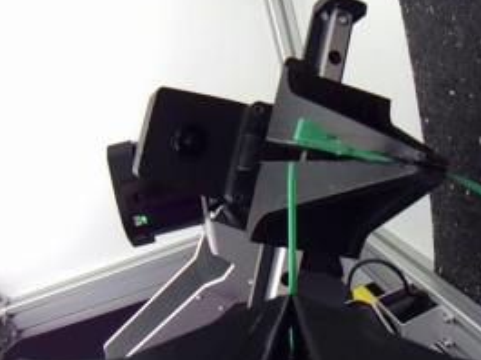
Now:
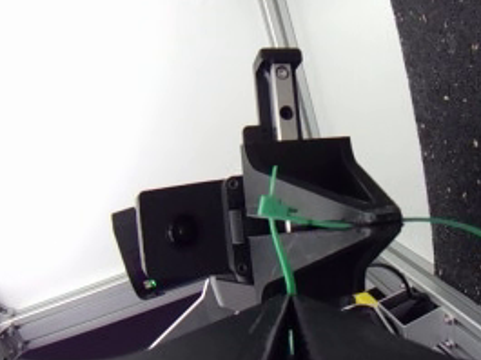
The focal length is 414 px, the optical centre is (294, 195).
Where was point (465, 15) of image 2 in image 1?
[475, 8]
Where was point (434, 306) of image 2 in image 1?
[433, 304]
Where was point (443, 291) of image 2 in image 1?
[443, 290]
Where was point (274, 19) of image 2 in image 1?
[277, 8]
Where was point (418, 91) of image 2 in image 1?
[423, 85]
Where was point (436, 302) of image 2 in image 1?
[435, 300]
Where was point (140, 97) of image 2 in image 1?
[139, 84]
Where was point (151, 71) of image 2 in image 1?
[150, 58]
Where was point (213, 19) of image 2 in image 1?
[214, 6]
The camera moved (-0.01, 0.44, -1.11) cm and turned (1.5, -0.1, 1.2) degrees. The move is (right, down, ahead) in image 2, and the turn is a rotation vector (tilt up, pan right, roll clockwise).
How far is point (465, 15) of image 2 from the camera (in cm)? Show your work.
Match in image 1: (475, 8)
Lens distortion: too large to triangulate
Depth by eye ~ 30.2 cm
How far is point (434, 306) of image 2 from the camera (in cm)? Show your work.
Match in image 1: (433, 304)
Lens distortion: too large to triangulate
Depth by eye ~ 47.2 cm
